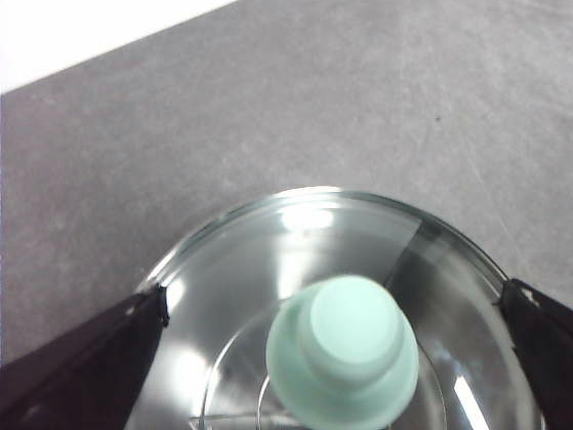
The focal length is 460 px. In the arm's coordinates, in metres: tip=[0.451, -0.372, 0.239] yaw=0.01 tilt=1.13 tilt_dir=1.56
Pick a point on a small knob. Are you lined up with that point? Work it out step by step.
Small knob: at (342, 354)
Going straight down, the gripper lands at: (337, 318)
Error right in the picture ≈ 0.002 m
Error up in the picture ≈ -0.009 m
Picture right, in the arm's axes = (cos(yaw), sin(yaw)) = (cos(0.01), sin(0.01)) = (1.000, 0.010)
Picture up, in the arm's axes = (-sin(yaw), cos(yaw)) = (-0.010, 1.000)
Move = error right · picture right + error up · picture up = 0.002 · (1.000, 0.010) + (-0.009) · (-0.010, 1.000) = (0.002, -0.009) m
Target = tip + move = (0.451, -0.372) + (0.002, -0.009) = (0.453, -0.381) m
Distance to move = √(0.002² + (-0.009)²) = 0.009 m
Lined up (within 0.02 m)? 0.009 < 0.02, so yes
